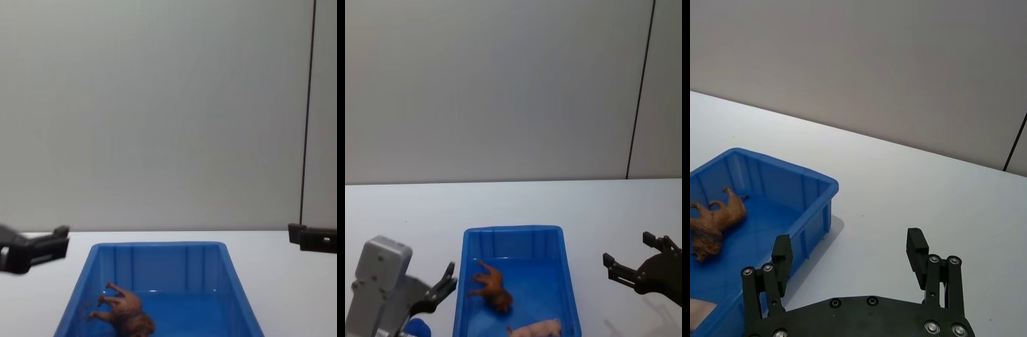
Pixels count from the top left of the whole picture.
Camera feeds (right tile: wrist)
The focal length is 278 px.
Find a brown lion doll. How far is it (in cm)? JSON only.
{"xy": [711, 222], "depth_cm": 33.0}
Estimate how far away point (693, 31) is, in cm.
66.2
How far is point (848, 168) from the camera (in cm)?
47.7
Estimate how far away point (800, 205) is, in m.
0.38
